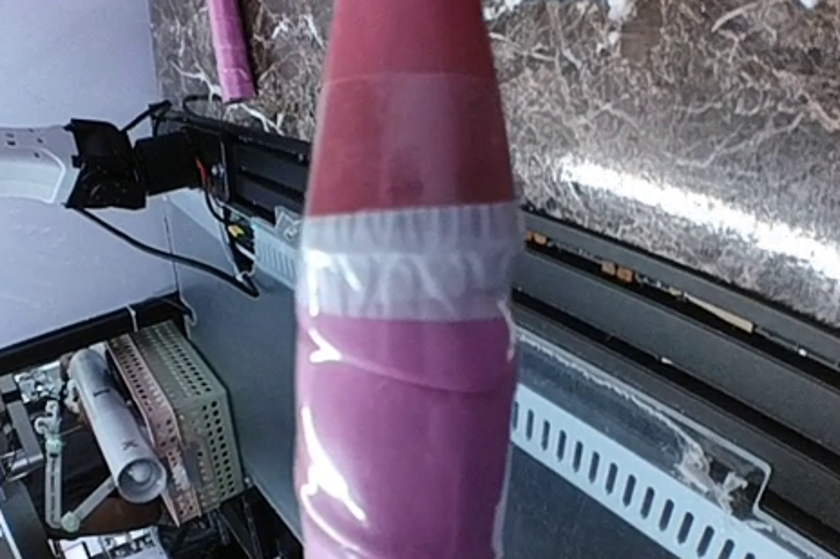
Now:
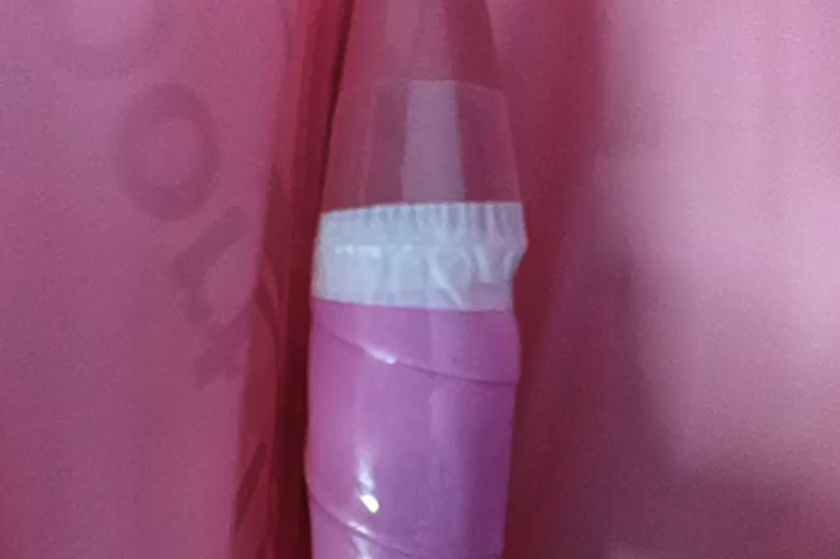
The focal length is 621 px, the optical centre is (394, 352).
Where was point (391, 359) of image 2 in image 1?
moved
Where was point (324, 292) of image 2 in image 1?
moved
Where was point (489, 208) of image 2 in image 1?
moved
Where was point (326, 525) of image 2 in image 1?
moved
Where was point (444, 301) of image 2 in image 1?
moved
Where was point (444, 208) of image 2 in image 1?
moved
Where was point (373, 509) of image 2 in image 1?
moved
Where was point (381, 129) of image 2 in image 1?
moved
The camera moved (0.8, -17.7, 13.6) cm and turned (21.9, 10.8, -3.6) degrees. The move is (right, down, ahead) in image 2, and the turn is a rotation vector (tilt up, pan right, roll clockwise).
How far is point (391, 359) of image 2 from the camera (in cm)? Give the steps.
In image 1: it moved, so can't triangulate
Estimated depth ≈ 5.8 cm
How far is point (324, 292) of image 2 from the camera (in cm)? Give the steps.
In image 1: it moved, so can't triangulate
Estimated depth ≈ 6.2 cm
